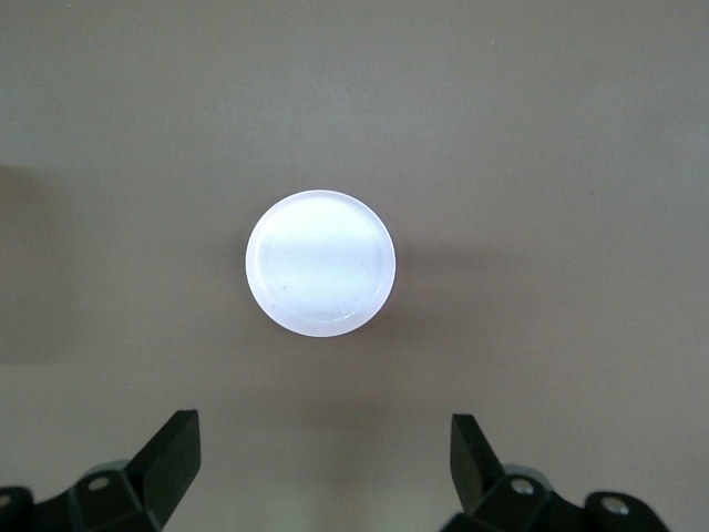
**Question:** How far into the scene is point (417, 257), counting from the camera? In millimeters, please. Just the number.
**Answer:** 545

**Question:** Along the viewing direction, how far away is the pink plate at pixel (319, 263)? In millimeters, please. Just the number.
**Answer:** 542

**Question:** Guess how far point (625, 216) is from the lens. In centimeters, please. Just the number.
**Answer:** 53.7

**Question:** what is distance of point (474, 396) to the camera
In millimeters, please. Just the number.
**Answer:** 586

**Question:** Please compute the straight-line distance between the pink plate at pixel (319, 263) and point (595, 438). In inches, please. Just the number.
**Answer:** 18.1

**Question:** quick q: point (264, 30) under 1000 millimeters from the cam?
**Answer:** Yes

